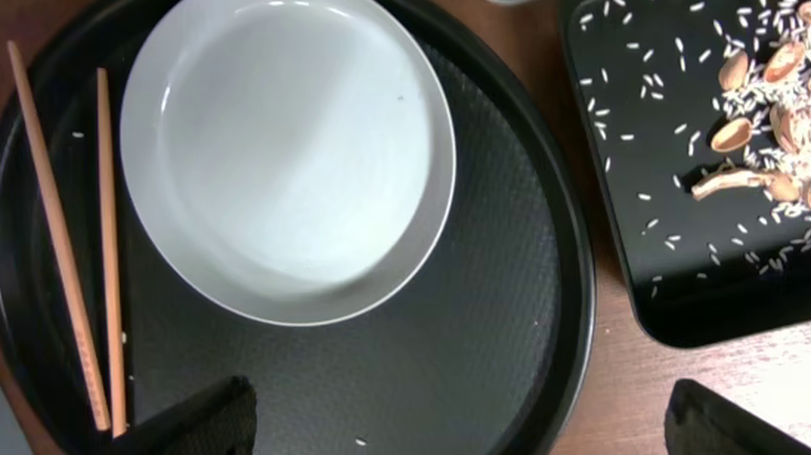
Operator: to point at the plate at <290, 144> how must the gripper move in left right and up down
(in cm) Answer in a sentence.
Robot: Adjust 9.7 centimetres to the left and 0.1 centimetres up.
Operator: Approach-axis distance from fingertips to the plate at <290, 144>, please. (in cm) Tell me briefly.
Robot: 19.4 centimetres forward.
Operator: Check whether the shallow black tray at <703, 310> lies right of the TCP. Reply YES or NO.
Robot: YES.
Operator: how far is the round black tray at <440, 377> away from the gripper tips
(in cm) Tell me briefly.
Robot: My estimate: 20.0 centimetres.
Operator: Approach-axis distance from fingertips to the shallow black tray at <703, 310>, please. (in cm) Tell me briefly.
Robot: 14.3 centimetres forward.
